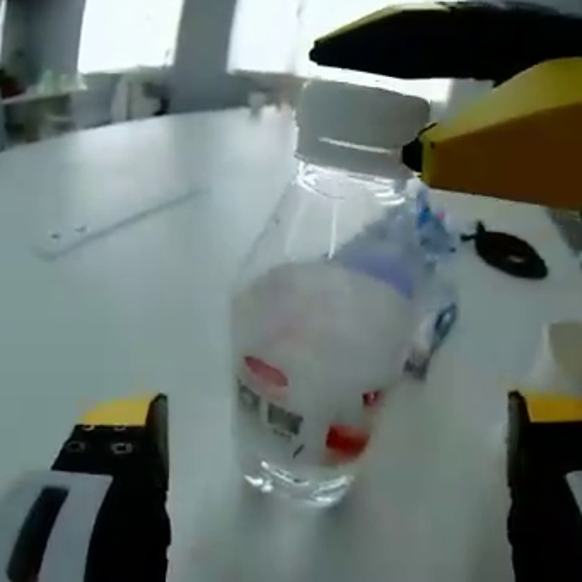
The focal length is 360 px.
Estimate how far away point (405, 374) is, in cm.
24.0
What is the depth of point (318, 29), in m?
2.321
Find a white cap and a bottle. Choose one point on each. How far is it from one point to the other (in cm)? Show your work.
White cap: at (355, 128), depth ≈ 7.4 cm
Bottle: at (325, 292), depth ≈ 8.3 cm
Gap in the image plane ≈ 3.6 cm
Depth gap = 8.3 - 7.4 = 0.9 cm
Distance = sqrt(gap in the image plane^2 + depth gap^2) = sqrt(3.6^2 + 0.9^2) = 3.7 cm
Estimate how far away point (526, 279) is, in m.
0.406
